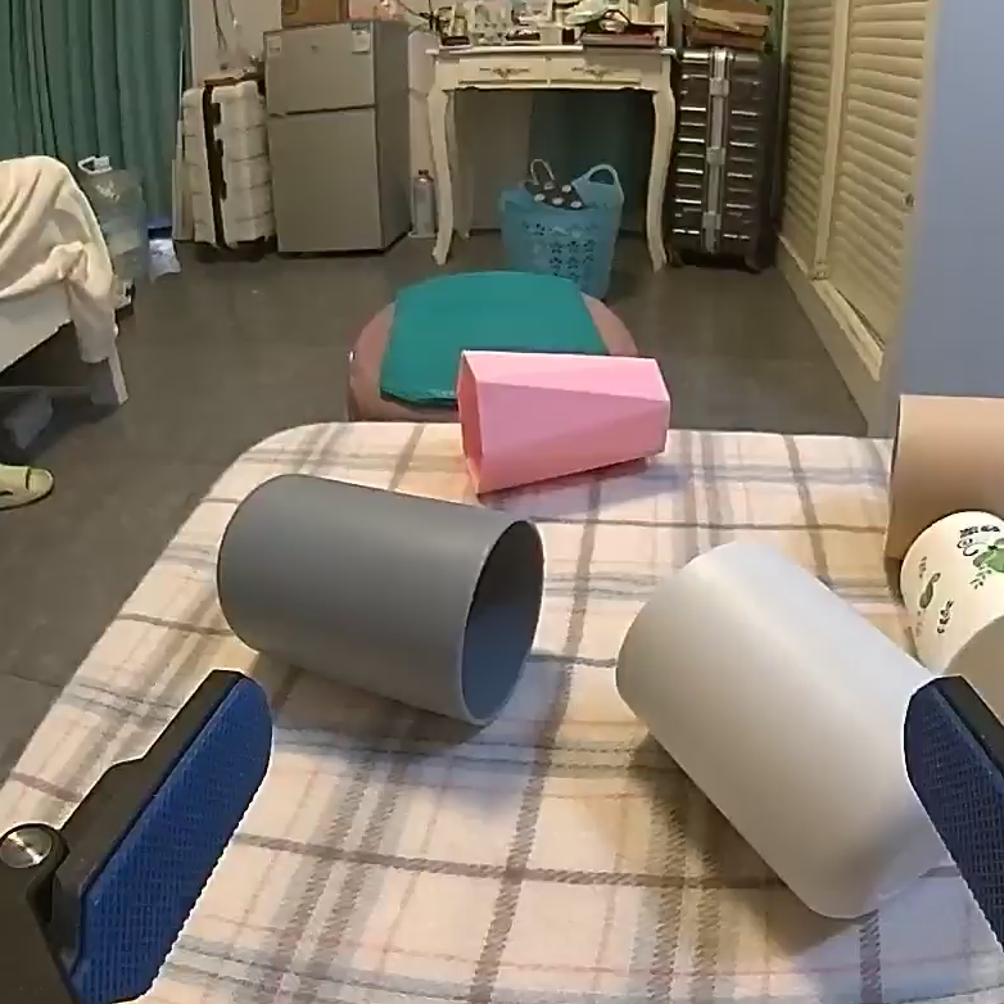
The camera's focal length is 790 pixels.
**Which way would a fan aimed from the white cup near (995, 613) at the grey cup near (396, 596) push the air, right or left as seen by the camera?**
left

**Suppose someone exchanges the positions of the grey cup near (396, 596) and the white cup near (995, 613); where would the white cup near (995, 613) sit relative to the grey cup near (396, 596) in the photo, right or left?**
left

